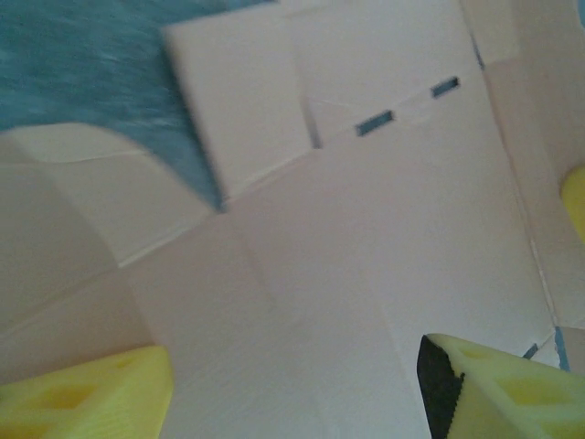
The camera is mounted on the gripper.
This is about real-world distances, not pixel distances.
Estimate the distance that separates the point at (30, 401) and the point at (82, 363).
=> 2.2 cm
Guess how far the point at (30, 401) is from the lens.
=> 6.6 cm
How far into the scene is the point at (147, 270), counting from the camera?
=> 9.5 cm
